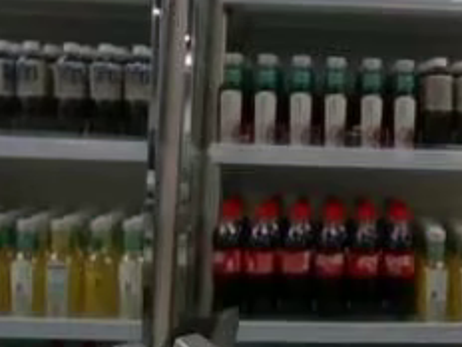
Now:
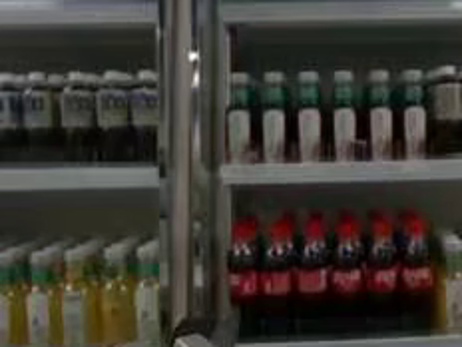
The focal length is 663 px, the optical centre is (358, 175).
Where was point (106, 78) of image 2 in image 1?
[101, 51]
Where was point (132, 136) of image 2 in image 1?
[124, 110]
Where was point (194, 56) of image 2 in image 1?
[189, 35]
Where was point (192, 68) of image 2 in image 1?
[186, 47]
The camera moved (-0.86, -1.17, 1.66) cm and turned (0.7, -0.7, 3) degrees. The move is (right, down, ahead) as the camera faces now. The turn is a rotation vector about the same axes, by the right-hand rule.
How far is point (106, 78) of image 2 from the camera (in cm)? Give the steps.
In image 1: (101, 51)
Lens distortion: small
With the camera's turn undone = (101, 51) rotated by (-0.7, 0.7, -3) degrees = (105, 73)
Parallax in y = 73 − 78 = -5 px, too small to triangulate
Estimated depth ≈ 136.1 cm
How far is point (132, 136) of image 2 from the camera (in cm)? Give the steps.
In image 1: (124, 110)
Lens distortion: small
With the camera's turn undone = (124, 110) rotated by (-0.7, 0.7, -3) degrees = (130, 130)
Parallax in y = 130 − 136 = -6 px, too small to triangulate
Estimated depth ≈ 136.1 cm
